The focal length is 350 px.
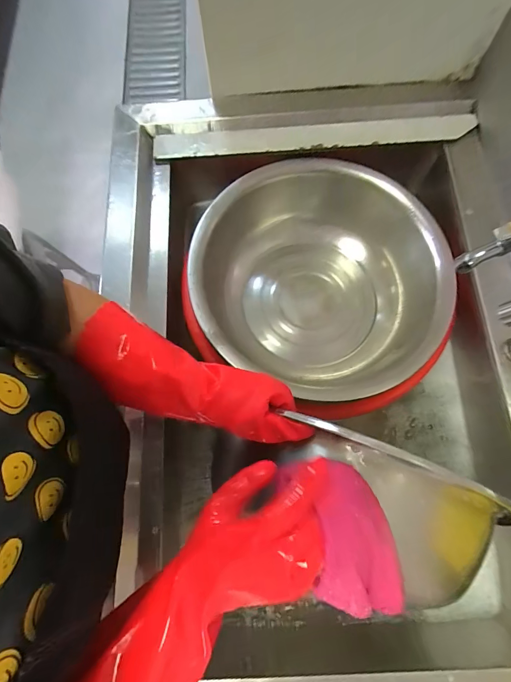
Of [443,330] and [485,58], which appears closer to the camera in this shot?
[443,330]

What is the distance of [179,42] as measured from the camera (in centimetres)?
166.4

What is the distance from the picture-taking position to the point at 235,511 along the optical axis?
0.307 m

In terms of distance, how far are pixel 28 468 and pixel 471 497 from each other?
409 millimetres

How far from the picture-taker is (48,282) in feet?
1.037

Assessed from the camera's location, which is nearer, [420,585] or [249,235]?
[420,585]

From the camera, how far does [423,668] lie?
420mm

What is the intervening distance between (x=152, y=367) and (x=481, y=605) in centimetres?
61.9

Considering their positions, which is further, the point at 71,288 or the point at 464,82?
the point at 464,82

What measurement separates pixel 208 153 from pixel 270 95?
0.153 meters

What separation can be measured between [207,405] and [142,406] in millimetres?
72

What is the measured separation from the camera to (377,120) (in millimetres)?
625

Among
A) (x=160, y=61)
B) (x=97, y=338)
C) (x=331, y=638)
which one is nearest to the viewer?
(x=97, y=338)

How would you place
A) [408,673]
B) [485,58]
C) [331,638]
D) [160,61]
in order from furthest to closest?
[160,61] → [485,58] → [331,638] → [408,673]

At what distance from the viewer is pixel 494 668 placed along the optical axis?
418 millimetres

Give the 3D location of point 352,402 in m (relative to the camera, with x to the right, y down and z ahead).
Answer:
(0.149, 0.093, 0.531)

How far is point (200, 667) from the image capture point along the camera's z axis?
10.93 inches

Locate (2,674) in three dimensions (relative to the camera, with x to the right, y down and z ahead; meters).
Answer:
(-0.131, 0.173, 0.180)

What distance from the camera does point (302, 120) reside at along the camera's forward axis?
2.077ft

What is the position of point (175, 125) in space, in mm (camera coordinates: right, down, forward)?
(-144, -386, 634)

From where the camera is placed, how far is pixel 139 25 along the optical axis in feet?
5.030

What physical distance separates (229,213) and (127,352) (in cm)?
38.2

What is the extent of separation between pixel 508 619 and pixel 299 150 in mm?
823
